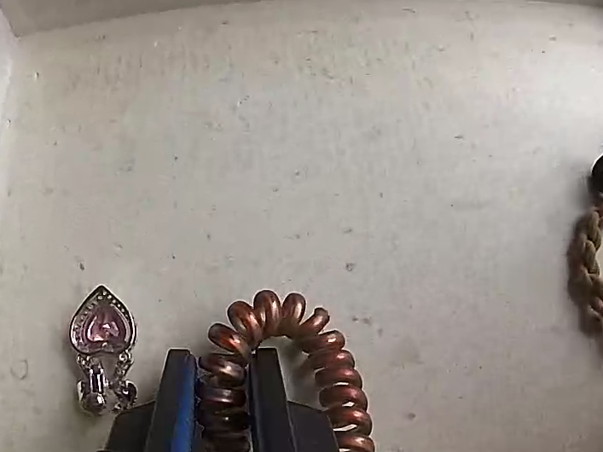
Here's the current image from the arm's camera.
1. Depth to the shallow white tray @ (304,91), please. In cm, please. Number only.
16.4
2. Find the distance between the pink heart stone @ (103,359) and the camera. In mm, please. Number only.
134
